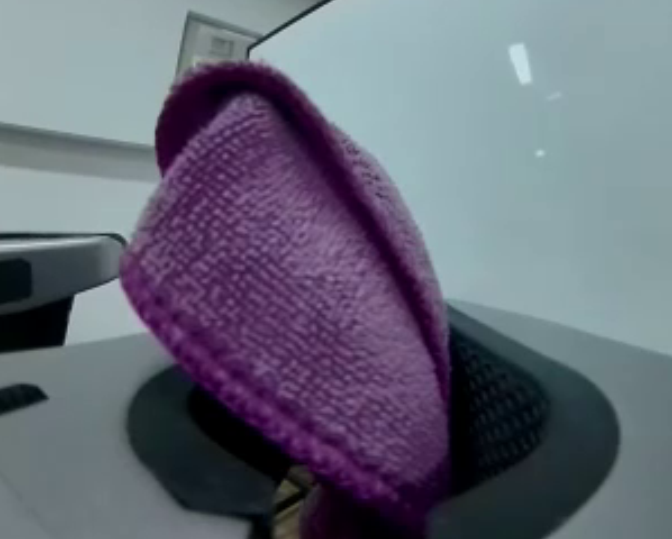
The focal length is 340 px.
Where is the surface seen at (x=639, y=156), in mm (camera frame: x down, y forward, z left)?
(-121, 345, -420)

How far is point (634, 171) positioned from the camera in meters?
0.354

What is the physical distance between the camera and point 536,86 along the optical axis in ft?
1.383

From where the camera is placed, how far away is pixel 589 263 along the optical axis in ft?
1.395

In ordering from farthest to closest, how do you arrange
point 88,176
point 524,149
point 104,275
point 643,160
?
point 88,176
point 524,149
point 643,160
point 104,275

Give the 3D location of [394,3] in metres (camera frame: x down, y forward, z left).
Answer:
(-0.568, 0.569, -0.118)

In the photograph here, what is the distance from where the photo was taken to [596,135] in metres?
0.379

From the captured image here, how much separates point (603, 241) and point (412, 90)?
0.436 meters

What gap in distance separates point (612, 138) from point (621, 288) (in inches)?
8.59

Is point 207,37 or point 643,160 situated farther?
point 207,37

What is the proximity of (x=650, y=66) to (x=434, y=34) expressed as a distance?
396 mm

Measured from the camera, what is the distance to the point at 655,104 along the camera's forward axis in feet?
1.014

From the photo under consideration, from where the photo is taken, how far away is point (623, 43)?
31.1 centimetres

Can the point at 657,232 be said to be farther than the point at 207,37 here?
No

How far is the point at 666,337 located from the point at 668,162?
244mm

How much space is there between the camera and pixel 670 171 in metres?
0.320

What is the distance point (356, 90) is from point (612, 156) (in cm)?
53.4

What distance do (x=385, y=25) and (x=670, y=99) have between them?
578 millimetres

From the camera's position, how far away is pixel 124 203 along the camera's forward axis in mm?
1536

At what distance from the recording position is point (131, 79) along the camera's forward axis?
1322mm

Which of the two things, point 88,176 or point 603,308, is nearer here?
point 603,308

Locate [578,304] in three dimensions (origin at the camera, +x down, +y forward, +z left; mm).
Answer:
(75, 446, -348)

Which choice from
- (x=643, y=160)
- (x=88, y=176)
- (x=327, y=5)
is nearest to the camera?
(x=643, y=160)
